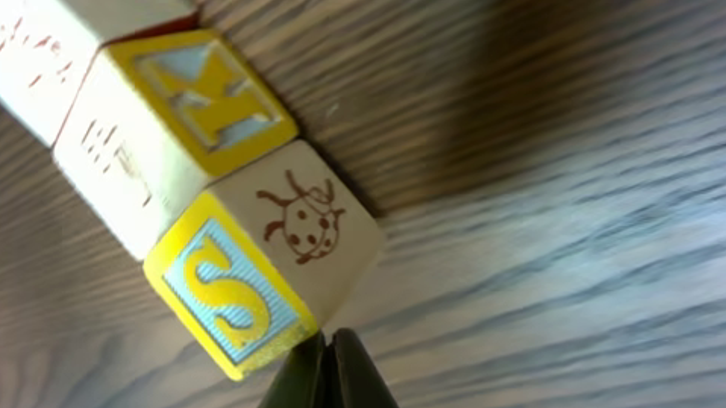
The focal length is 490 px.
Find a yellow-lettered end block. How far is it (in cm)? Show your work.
Location: (223, 112)
Edges: (161, 37), (257, 156)
Size in the image = sqrt((257 - 161)**2 + (156 - 37)**2) = 153 px
Actual size ~ 3.1 cm
Distance from the camera = focal length * actual size / size in the image = 490 * 3.1 / 153 = 9.9 cm
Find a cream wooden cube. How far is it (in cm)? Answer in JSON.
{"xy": [262, 257], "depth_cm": 8.8}
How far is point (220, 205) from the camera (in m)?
0.088
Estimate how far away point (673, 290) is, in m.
0.095
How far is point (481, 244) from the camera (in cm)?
10.7
